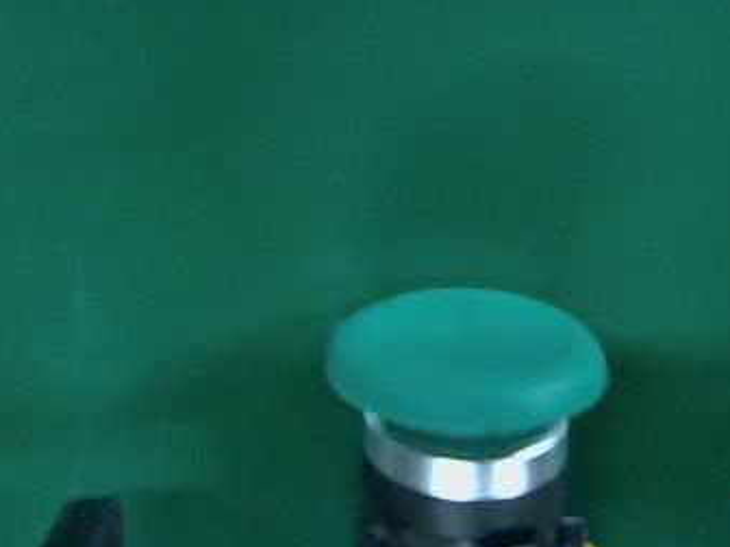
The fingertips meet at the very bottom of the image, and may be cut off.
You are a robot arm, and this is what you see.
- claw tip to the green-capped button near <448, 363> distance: 4cm
